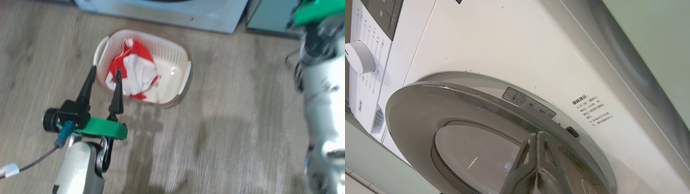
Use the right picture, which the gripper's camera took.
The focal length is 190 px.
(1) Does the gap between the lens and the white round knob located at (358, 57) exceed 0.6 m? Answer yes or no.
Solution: No
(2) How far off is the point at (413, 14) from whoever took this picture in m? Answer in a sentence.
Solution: Measured from the camera, the point at (413, 14) is 0.258 m away.
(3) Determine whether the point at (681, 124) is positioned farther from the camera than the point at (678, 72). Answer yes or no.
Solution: Yes
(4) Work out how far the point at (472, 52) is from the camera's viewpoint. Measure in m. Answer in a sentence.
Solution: From the lens, the point at (472, 52) is about 0.245 m away.
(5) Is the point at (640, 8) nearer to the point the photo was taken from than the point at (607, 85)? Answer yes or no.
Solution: Yes
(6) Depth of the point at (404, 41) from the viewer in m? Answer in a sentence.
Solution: Along the camera's viewing axis, the point at (404, 41) is 0.293 m out.
